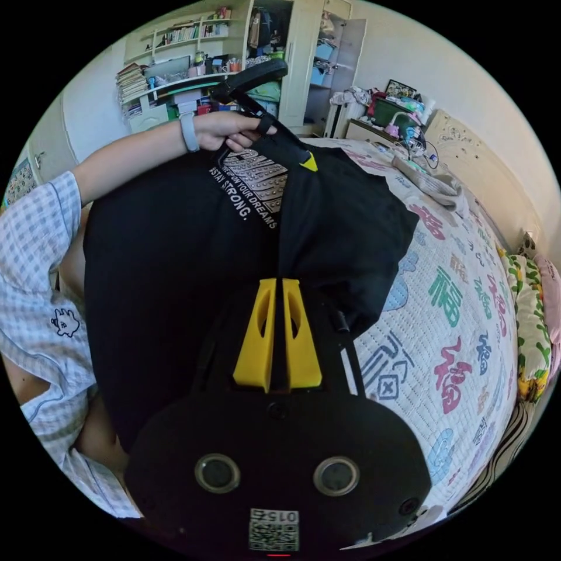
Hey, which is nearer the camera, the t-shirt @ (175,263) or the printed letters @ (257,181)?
The t-shirt.
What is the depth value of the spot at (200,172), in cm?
28.0 centimetres.
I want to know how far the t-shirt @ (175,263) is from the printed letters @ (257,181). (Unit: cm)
20.9 centimetres.
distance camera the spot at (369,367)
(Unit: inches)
5.8 inches.
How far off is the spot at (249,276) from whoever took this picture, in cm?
18.5 centimetres.
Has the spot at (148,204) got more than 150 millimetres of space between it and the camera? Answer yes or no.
Yes.
